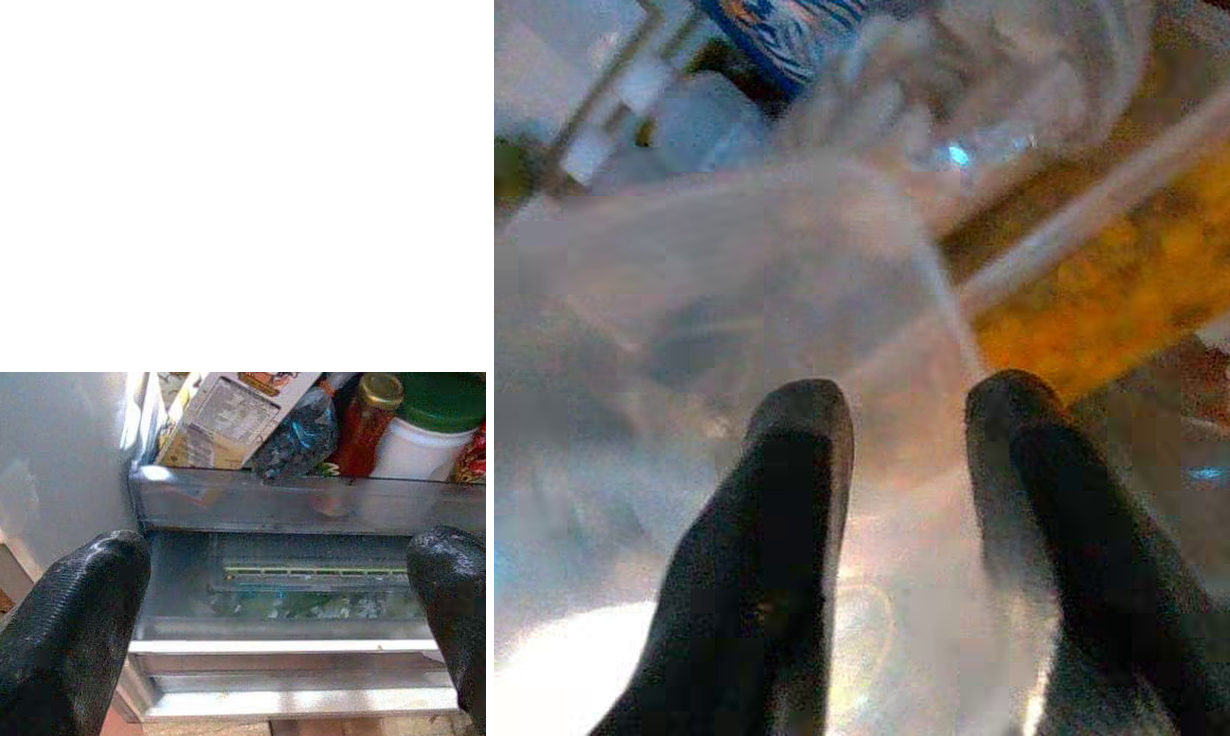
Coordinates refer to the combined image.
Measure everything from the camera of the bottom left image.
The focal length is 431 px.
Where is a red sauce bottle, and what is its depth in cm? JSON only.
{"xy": [366, 419], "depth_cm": 35.0}
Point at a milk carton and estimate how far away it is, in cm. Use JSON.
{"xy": [233, 376], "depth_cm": 30.2}
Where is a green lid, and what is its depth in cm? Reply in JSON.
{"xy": [434, 426], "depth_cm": 36.0}
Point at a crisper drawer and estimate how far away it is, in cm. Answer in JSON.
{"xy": [316, 590], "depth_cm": 46.3}
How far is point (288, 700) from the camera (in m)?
0.638
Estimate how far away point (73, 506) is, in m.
0.278
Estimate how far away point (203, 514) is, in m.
0.424
